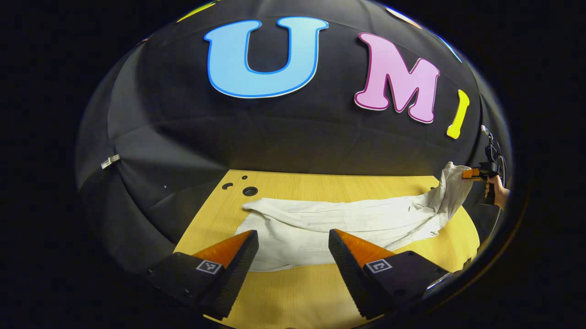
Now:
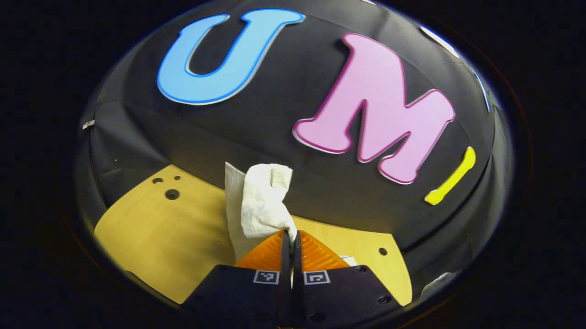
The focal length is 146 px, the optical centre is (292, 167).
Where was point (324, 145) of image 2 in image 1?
[374, 106]
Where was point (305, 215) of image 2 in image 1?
[366, 171]
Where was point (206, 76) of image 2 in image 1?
[276, 72]
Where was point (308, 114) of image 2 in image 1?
[359, 89]
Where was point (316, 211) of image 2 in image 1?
[377, 164]
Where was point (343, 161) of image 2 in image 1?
[387, 114]
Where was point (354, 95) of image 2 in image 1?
[381, 72]
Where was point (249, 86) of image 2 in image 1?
[315, 75]
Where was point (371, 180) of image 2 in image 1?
[406, 124]
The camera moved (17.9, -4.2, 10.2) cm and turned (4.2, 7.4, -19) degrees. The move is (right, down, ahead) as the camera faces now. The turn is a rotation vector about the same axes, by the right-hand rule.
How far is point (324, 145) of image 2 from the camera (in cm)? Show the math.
Match in image 1: (374, 106)
Lens distortion: too large to triangulate
Depth ~ 29.3 cm
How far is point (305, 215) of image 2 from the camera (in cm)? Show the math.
Match in image 1: (366, 171)
Lens distortion: too large to triangulate
Depth ~ 49.7 cm
